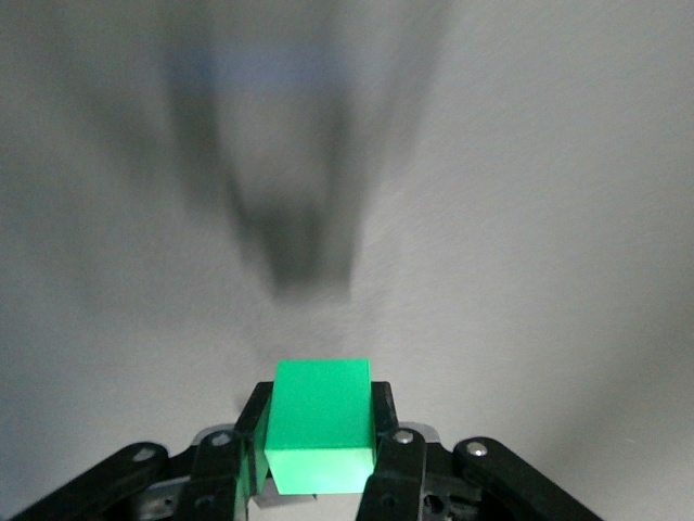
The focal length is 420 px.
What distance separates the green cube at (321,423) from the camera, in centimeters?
13.3 centimeters
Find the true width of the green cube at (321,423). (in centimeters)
3.4 centimeters
